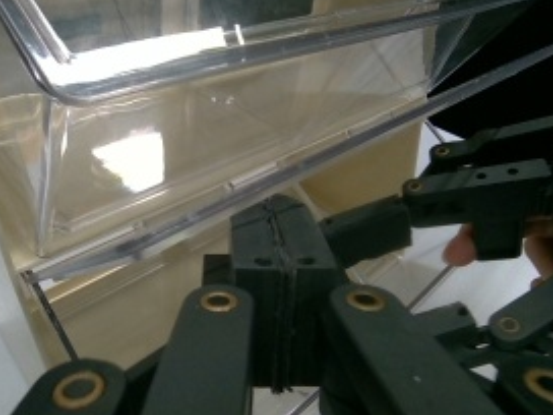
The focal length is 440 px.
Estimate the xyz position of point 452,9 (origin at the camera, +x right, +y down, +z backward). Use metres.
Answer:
(0.056, -0.064, -0.150)

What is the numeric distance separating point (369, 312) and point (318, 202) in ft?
1.07

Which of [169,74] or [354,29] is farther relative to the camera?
[354,29]

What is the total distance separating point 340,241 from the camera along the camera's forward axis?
182 mm

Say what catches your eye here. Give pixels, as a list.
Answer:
- pulled-out drawer [212, 135]

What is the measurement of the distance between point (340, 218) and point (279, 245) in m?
0.10

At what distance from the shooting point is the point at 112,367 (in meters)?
0.06

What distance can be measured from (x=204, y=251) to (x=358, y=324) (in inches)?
10.51

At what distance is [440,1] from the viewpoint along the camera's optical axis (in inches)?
5.86

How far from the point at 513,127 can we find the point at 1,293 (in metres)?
0.22

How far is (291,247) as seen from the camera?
9.0cm

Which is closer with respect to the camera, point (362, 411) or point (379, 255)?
point (362, 411)

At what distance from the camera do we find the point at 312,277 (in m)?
0.08

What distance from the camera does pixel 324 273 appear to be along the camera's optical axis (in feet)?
0.27

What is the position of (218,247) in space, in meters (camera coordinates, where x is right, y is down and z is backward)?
(-0.045, 0.030, -0.333)

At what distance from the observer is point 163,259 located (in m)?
0.31

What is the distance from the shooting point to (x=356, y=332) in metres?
0.07

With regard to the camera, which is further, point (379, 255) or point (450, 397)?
point (379, 255)
